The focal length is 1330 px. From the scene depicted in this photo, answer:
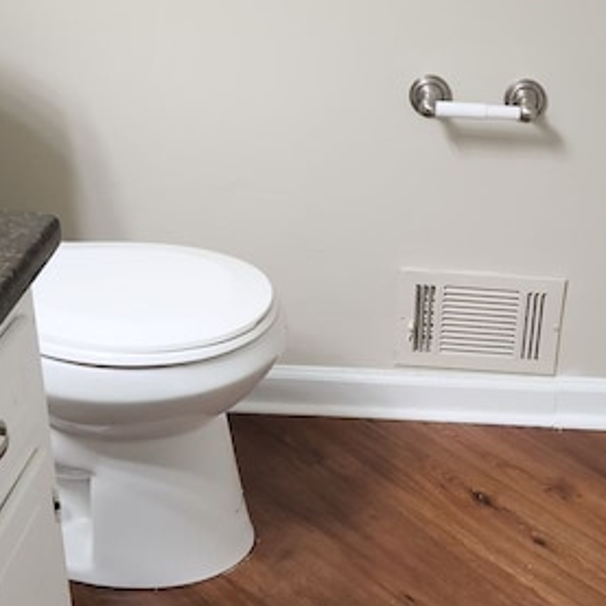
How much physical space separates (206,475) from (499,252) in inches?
28.0

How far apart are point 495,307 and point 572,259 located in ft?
0.55

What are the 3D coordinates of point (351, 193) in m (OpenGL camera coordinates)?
(0.09, 0.19, -2.39)

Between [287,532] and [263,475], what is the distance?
0.19 metres

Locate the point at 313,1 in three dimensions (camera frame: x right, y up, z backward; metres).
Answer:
(0.02, 0.50, -2.26)

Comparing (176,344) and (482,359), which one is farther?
(482,359)

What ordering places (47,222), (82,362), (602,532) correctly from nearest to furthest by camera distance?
(47,222)
(82,362)
(602,532)

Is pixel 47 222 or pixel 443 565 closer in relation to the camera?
pixel 47 222

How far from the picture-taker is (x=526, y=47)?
226cm

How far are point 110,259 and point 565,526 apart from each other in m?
0.88

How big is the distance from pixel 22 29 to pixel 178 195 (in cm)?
38

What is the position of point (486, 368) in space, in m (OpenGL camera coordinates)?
(0.35, -0.12, -2.51)

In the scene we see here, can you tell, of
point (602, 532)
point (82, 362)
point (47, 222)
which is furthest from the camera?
point (602, 532)

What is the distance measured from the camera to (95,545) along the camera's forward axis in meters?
2.09

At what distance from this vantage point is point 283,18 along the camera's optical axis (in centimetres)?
228

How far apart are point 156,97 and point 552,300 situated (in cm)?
80

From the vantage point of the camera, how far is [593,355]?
2.48 metres

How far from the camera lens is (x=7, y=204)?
2506 mm

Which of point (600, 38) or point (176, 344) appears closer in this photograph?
point (176, 344)

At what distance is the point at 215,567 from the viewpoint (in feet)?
6.93

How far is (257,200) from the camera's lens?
242cm

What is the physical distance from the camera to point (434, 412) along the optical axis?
2542mm

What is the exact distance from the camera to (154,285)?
6.60ft
